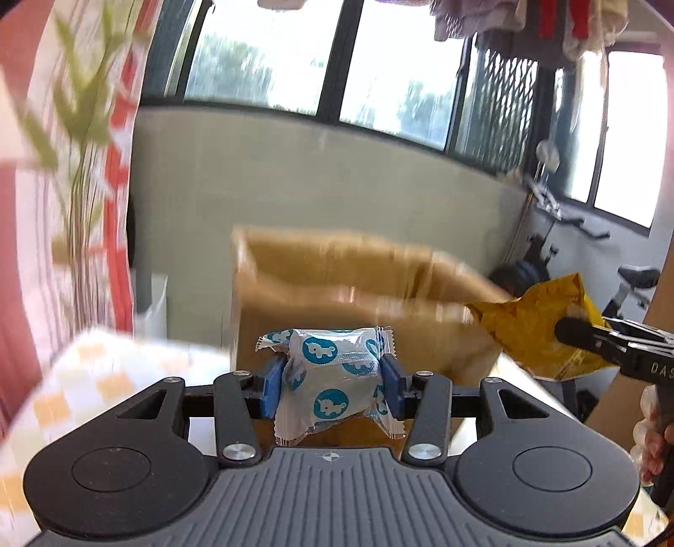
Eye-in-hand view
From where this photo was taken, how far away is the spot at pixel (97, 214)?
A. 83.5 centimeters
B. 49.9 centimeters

B. 49.9 centimeters

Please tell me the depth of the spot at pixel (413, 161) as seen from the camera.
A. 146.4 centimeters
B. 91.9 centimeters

A. 146.4 centimeters

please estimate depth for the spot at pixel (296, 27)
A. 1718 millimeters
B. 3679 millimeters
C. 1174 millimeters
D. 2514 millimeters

C. 1174 millimeters

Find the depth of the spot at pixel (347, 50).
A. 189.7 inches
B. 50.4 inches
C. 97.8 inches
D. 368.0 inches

B. 50.4 inches

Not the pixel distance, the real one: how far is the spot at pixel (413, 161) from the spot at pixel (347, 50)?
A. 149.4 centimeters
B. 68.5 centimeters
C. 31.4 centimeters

B. 68.5 centimeters

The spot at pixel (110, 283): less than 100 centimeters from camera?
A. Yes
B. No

A. Yes

